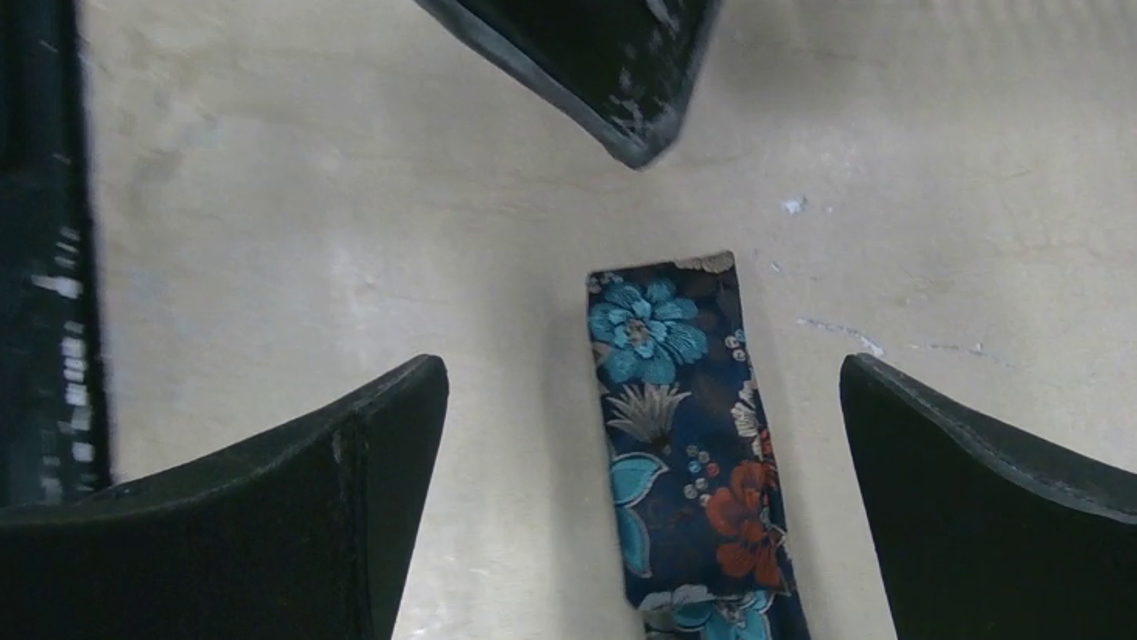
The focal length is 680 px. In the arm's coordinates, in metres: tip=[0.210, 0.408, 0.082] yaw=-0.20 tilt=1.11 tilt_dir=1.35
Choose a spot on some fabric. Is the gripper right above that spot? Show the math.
Fabric: at (693, 473)
Spot straight below the gripper: (639, 375)
Error right in the image ~ 0.013 m
Error up in the image ~ -0.024 m
Image right, in the arm's axes = (cos(yaw), sin(yaw)) = (cos(-0.20), sin(-0.20)) = (0.980, -0.199)
Image up, in the arm's axes = (-sin(yaw), cos(yaw)) = (0.199, 0.980)
Move = error right * image right + error up * image up = 0.013 * (0.980, -0.199) + (-0.024) * (0.199, 0.980) = (0.008, -0.026) m
Goal = tip + move = (0.210, 0.408) + (0.008, -0.026) = (0.218, 0.382) m
Distance to move = sqrt(0.008**2 + (-0.026)**2) = 0.027 m
Lined up (within 0.02 m)? 0.027 >= 0.02, so no
